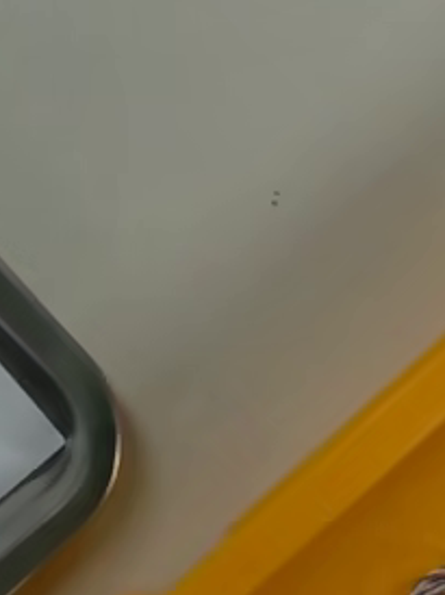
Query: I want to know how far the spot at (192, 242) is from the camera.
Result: The camera is separated from the spot at (192, 242) by 0.298 m.
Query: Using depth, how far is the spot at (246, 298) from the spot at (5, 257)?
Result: Straight-line distance, the spot at (246, 298) to the spot at (5, 257): 0.082 m.
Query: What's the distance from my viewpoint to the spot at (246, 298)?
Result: The spot at (246, 298) sits 0.300 m from the camera.
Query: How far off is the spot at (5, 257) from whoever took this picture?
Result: Seen from the camera, the spot at (5, 257) lies at a depth of 0.294 m.
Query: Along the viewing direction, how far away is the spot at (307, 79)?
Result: Along the camera's viewing axis, the spot at (307, 79) is 0.301 m out.
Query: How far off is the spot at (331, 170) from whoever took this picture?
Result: From the lens, the spot at (331, 170) is about 0.302 m away.
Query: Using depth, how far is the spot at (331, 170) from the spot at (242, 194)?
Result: The straight-line distance between the spot at (331, 170) and the spot at (242, 194) is 0.032 m.
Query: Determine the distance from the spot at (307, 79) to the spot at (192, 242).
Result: The vector from the spot at (307, 79) to the spot at (192, 242) has a length of 0.068 m.
